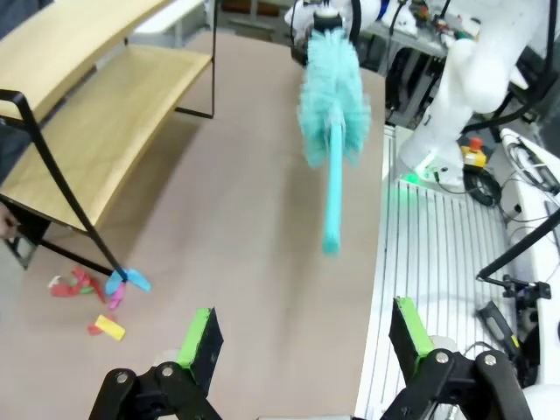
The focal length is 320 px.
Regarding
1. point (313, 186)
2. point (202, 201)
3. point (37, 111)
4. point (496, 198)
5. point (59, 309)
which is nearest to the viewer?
point (37, 111)

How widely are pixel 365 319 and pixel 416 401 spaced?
1.442 feet

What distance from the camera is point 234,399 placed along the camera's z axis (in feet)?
1.314

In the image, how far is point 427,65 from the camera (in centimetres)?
171.3

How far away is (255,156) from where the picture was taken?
63.6 centimetres

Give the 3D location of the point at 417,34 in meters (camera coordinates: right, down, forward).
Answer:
(0.817, -1.173, 1.615)

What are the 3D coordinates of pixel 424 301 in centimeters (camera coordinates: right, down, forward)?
(32.6, 18.5, 68.5)

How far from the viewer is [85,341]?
0.396m

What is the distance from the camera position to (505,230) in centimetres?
84.7

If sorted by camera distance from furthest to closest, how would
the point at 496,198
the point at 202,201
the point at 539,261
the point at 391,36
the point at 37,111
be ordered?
the point at 391,36, the point at 496,198, the point at 539,261, the point at 202,201, the point at 37,111

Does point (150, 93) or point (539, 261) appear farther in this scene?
point (539, 261)

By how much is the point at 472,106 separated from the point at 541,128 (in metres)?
2.979

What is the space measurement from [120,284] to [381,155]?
60.5 centimetres

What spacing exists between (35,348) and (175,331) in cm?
25.2

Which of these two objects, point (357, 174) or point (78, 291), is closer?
point (78, 291)

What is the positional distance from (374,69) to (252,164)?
2185 mm

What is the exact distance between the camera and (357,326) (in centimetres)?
48.6

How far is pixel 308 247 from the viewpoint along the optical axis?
0.549 metres

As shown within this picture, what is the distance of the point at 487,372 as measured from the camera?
0.272 feet

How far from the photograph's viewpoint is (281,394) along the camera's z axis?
1.361 feet

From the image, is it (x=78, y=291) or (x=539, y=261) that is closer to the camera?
(x=78, y=291)

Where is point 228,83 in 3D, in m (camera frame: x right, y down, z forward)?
(-0.149, -0.359, 0.754)

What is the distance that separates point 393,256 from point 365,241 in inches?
8.09
